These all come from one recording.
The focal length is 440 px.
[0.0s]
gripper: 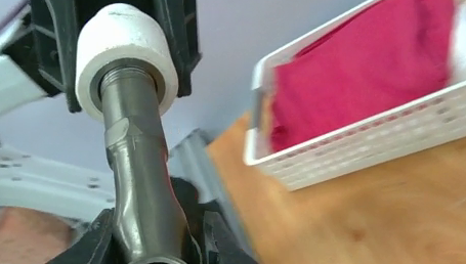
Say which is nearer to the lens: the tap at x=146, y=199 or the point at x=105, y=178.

The tap at x=146, y=199

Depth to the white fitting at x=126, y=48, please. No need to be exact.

15 cm

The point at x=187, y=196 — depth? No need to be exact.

53 cm

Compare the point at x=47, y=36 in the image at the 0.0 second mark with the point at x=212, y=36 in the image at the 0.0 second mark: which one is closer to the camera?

The point at x=47, y=36 in the image at the 0.0 second mark

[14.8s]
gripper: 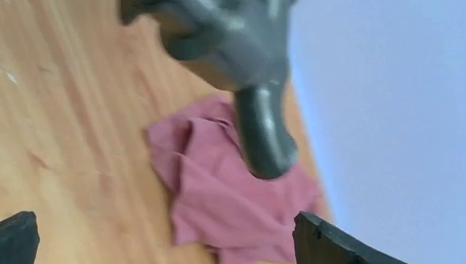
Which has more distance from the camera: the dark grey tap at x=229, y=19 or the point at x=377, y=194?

The point at x=377, y=194

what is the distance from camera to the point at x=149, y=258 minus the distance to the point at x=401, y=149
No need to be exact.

-28 cm

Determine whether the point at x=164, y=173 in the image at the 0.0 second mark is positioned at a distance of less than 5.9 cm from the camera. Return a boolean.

False

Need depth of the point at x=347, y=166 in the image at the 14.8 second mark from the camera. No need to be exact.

79 cm

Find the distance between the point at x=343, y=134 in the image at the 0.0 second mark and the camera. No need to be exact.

49 cm

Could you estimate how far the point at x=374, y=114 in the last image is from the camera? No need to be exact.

74 cm

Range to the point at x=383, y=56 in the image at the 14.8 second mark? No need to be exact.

71 cm

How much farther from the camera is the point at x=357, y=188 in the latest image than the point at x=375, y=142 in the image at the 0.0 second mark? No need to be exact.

29 cm

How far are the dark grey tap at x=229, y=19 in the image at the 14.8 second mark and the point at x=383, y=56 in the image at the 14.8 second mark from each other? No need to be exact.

64 cm

